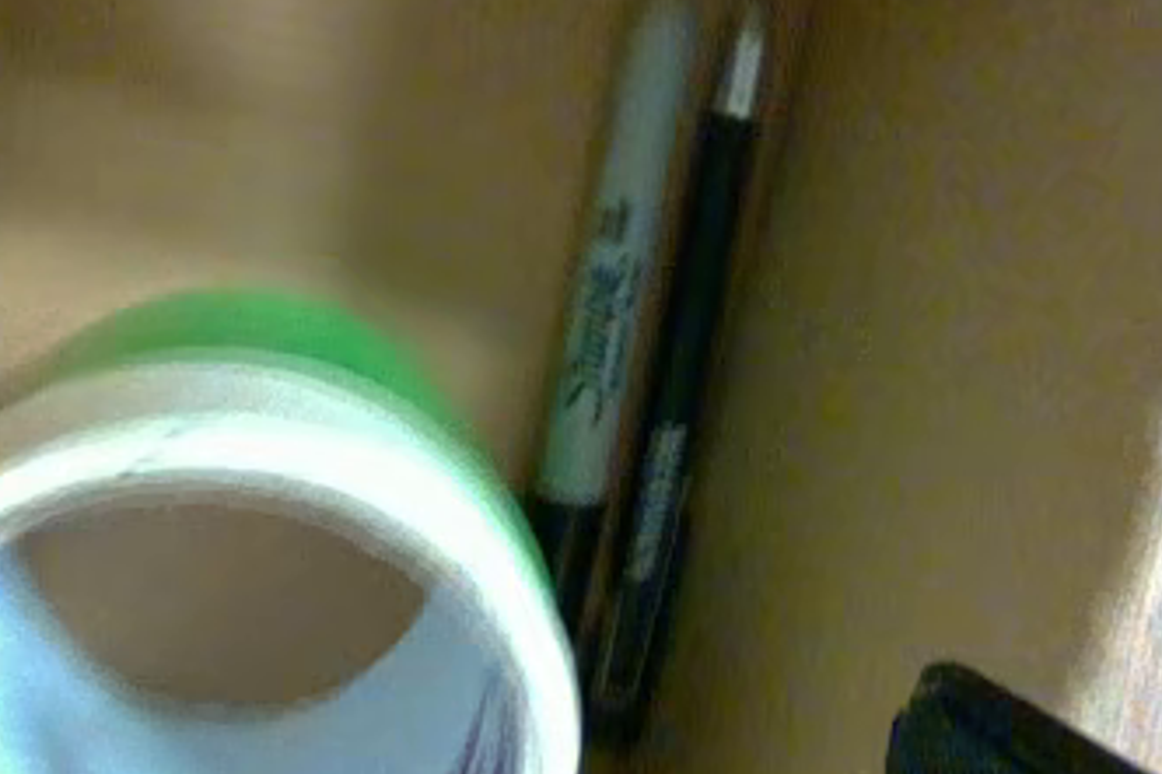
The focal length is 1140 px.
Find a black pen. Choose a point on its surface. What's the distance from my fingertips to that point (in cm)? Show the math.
Where the fingertips would meet: pixel (443, 727), depth ≈ 9.5 cm
Black pen: pixel (649, 534), depth ≈ 20.9 cm
Forward = object depth − fingertip depth = 20.9 − 9.5 = 11.4 cm
Right of the fingertips ≈ 3.7 cm
Down from the fingertips ≈ 0.5 cm
Distance = √(forward² + right² + down²) = √(11.4² + 3.7² + 0.5²) = 12.0 cm
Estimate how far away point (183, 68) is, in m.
0.178
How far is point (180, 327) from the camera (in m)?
0.188
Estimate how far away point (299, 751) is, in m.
0.200
